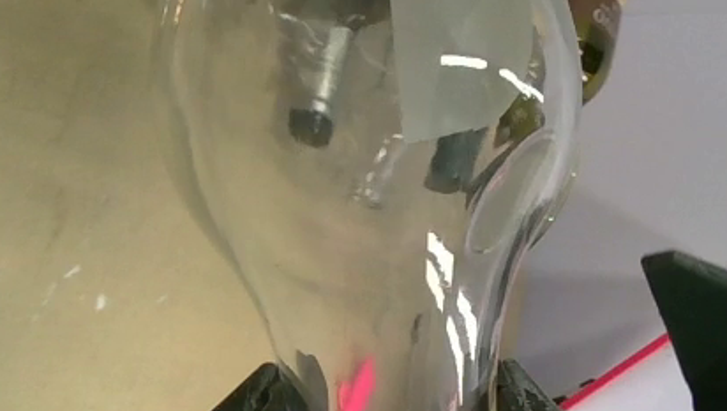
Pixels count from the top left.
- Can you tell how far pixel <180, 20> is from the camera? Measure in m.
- 0.129 metres.
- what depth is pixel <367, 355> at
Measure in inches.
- 4.7 inches.
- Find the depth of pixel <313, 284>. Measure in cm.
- 12.3 centimetres.
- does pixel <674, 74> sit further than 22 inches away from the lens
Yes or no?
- Yes.
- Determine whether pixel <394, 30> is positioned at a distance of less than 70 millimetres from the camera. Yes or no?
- No.
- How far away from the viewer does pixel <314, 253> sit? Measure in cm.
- 12.3 centimetres.
